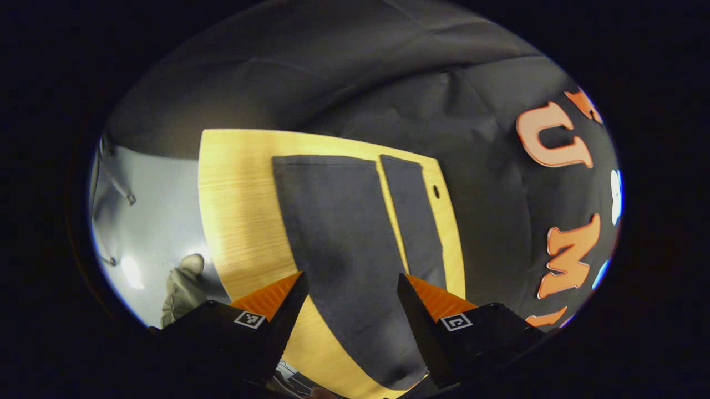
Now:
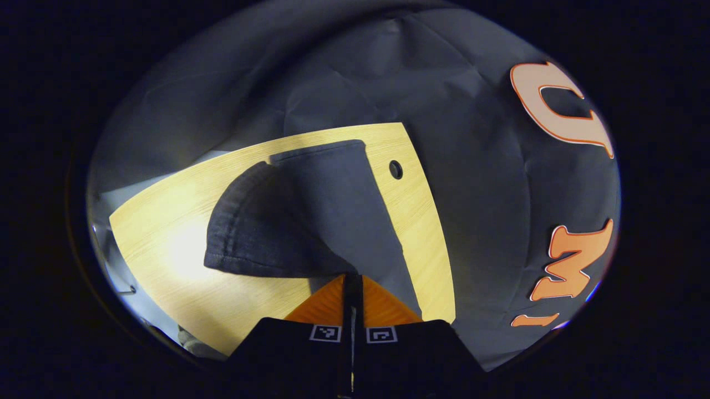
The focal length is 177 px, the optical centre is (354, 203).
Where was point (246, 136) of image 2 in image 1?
hidden
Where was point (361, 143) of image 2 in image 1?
[420, 166]
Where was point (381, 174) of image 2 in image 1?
[429, 192]
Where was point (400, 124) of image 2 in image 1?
[435, 160]
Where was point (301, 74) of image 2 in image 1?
[364, 105]
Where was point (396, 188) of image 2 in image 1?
[437, 204]
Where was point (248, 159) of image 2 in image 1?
[365, 152]
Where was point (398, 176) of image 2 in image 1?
[437, 196]
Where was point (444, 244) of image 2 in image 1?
[462, 259]
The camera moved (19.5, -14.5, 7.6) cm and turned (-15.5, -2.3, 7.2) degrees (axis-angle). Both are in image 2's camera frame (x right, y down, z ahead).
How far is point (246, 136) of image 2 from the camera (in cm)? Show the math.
Match in image 1: hidden, so can't triangulate
Estimated depth ≈ 72.6 cm
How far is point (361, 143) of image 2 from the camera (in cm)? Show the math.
Match in image 1: (420, 166)
Lens distortion: too large to triangulate
Estimated depth ≈ 41.1 cm
